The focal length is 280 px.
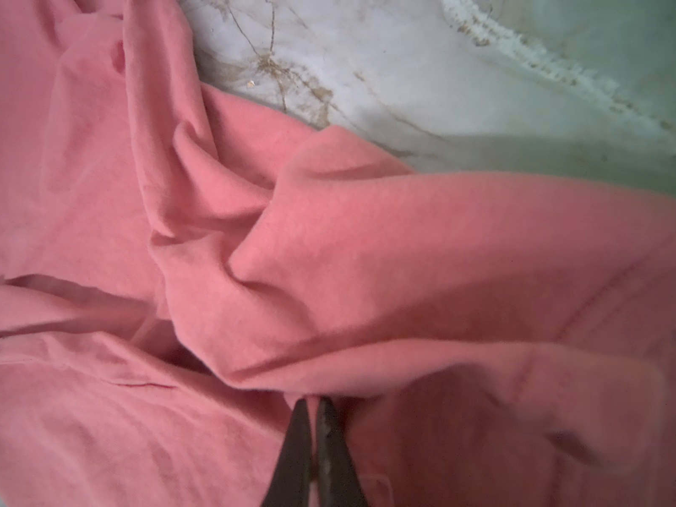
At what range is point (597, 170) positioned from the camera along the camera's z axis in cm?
11.0

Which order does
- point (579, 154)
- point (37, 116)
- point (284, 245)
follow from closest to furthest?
point (284, 245) < point (579, 154) < point (37, 116)

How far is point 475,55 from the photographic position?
129mm

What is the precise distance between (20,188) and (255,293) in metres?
0.25

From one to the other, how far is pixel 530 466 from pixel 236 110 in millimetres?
191

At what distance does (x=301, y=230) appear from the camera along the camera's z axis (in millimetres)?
89

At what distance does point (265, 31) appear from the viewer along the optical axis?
6.57 inches

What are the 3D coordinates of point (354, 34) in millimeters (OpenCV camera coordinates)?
(8, -107, 149)

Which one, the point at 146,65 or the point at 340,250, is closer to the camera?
the point at 340,250

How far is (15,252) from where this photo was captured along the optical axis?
18.8 centimetres

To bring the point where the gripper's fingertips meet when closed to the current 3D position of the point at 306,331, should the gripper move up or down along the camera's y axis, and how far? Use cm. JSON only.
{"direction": "up", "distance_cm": 2.5}

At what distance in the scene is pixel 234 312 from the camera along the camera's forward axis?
3.73 inches

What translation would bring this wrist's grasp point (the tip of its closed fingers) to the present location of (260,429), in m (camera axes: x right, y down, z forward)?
(-0.022, 0.015, 0.016)

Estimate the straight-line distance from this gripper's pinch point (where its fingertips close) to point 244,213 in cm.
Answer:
8.5

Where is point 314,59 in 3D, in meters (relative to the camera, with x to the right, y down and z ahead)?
(-0.013, -0.099, 0.153)

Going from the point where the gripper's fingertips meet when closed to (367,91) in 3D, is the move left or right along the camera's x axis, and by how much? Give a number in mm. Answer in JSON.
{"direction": "right", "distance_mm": 23}

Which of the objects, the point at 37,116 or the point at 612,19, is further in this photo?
the point at 37,116

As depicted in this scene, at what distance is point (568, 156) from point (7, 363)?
0.956ft

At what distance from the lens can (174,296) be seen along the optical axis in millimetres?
104

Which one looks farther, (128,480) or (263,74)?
(263,74)

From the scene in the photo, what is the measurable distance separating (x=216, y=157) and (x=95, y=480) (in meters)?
0.16

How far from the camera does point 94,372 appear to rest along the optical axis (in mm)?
123

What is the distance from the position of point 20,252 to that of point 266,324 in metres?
0.23

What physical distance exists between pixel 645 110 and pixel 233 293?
156 millimetres

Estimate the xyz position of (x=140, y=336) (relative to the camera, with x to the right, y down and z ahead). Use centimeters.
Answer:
(-9.5, 3.7, 13.0)

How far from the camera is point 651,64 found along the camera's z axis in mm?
111

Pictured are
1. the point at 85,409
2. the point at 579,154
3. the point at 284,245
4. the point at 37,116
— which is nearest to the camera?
the point at 284,245
